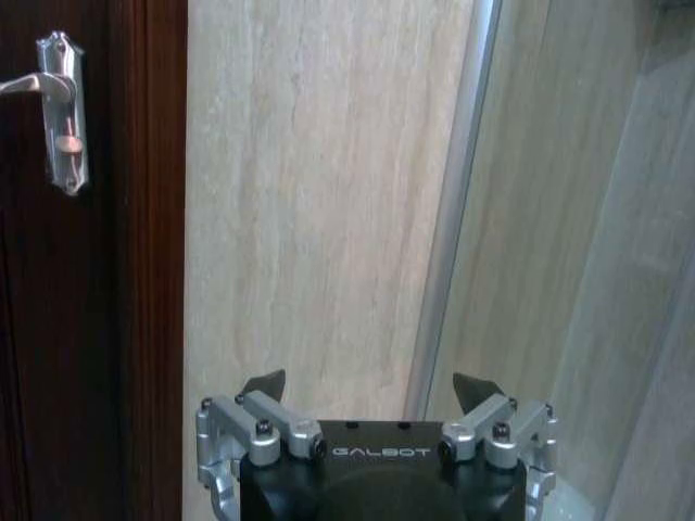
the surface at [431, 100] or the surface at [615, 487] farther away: the surface at [431, 100]
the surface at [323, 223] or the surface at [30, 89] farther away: the surface at [323, 223]
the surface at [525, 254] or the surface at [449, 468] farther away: the surface at [525, 254]
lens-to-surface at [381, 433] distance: 15.3 cm
